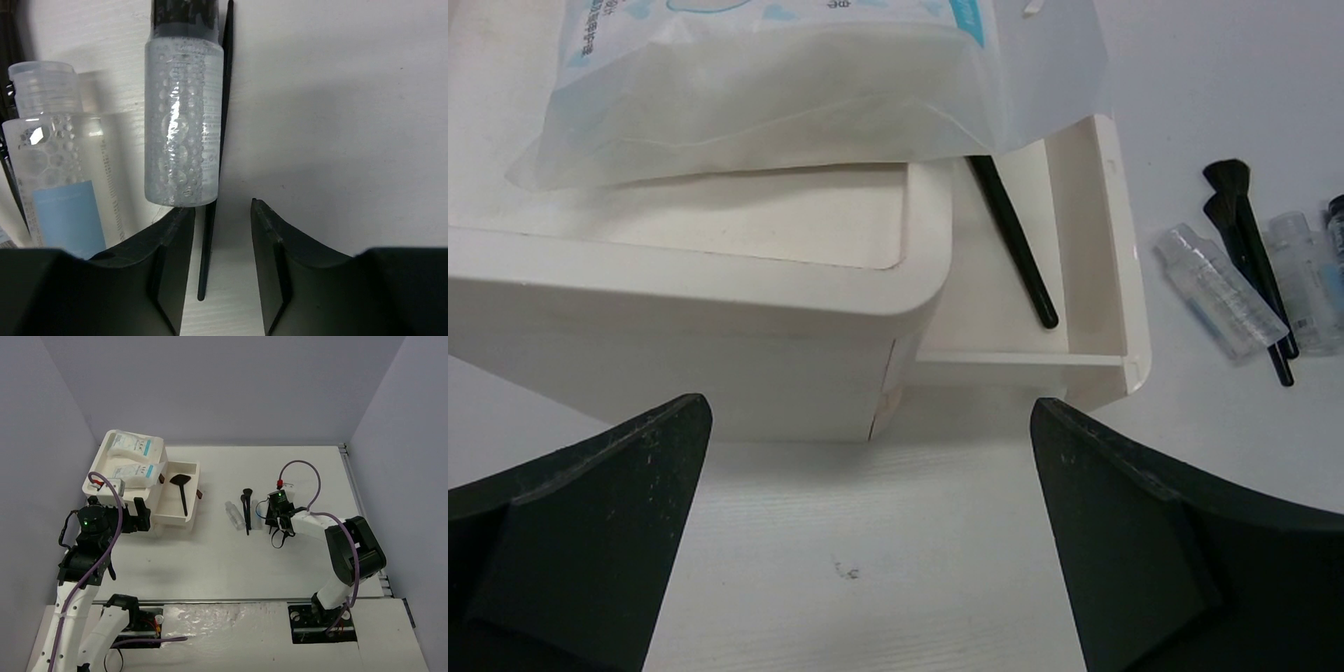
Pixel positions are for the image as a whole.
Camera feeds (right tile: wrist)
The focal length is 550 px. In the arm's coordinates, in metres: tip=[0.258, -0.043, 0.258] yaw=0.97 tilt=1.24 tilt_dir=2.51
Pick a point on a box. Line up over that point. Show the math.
Box: at (700, 322)
Spot straight below the gripper: (851, 492)
Offset right in the image: about -0.051 m
Offset up in the image: about 0.027 m
Image right, in the arm's axes = (cos(yaw), sin(yaw)) = (cos(0.97), sin(0.97)) = (0.565, 0.825)
Image up, in the arm's axes = (-sin(yaw), cos(yaw)) = (-0.825, 0.565)
Move = offset right * image right + offset up * image up = -0.051 * (0.565, 0.825) + 0.027 * (-0.825, 0.565) = (-0.051, -0.027) m
Target = tip + move = (0.258, -0.043) + (-0.051, -0.027) = (0.207, -0.070) m
Distance to move = sqrt((-0.051)^2 + (-0.027)^2) = 0.058 m
Lined up before the move (within 0.02 m)? 0.058 >= 0.02, so no
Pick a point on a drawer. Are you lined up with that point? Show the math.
Drawer: at (1106, 281)
Spot straight below the gripper: (851, 492)
Offset right in the image: about 0.141 m
Offset up in the image: about 0.109 m
Image right, in the arm's axes = (cos(yaw), sin(yaw)) = (cos(0.97), sin(0.97)) = (0.565, 0.825)
Image up, in the arm's axes = (-sin(yaw), cos(yaw)) = (-0.825, 0.565)
Move = offset right * image right + offset up * image up = 0.141 * (0.565, 0.825) + 0.109 * (-0.825, 0.565) = (-0.010, 0.178) m
Target = tip + move = (0.258, -0.043) + (-0.010, 0.178) = (0.248, 0.135) m
Distance to move = sqrt((-0.010)^2 + 0.178^2) = 0.178 m
Lined up (within 0.02 m)? 0.178 >= 0.02, so no
